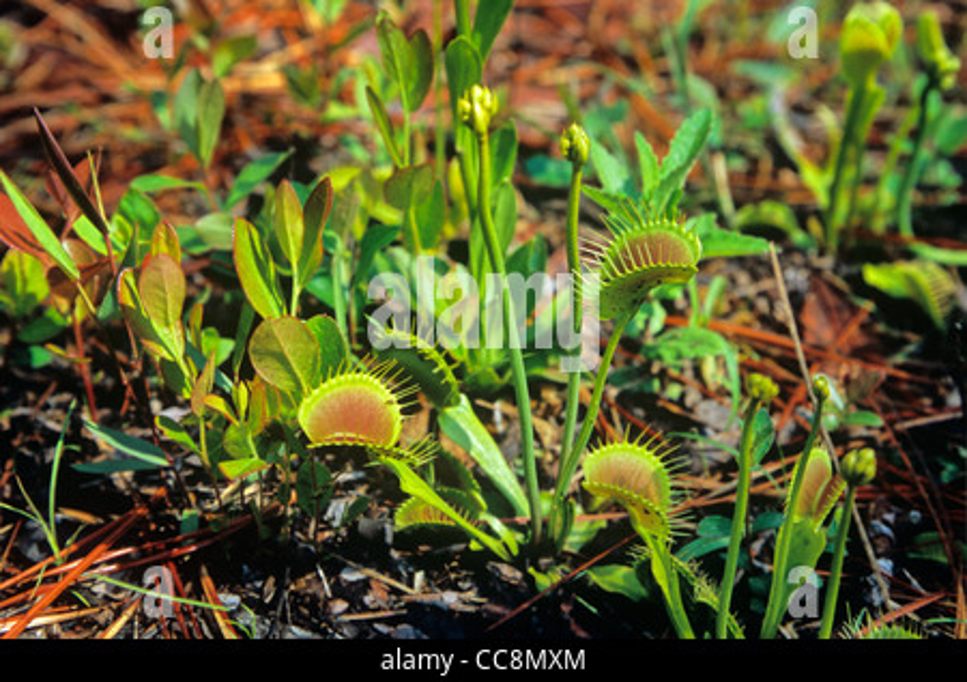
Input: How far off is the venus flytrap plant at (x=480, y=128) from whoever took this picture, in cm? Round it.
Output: Looks like 27 cm.
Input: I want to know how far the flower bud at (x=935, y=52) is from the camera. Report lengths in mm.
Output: I'd say 408 mm.
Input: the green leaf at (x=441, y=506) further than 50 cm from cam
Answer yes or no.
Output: no
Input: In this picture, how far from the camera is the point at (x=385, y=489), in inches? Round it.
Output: I'd estimate 14 in.
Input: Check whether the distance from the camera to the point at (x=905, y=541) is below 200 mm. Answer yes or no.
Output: no
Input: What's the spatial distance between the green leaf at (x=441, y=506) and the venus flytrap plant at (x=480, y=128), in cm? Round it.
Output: Straight line: 9 cm.
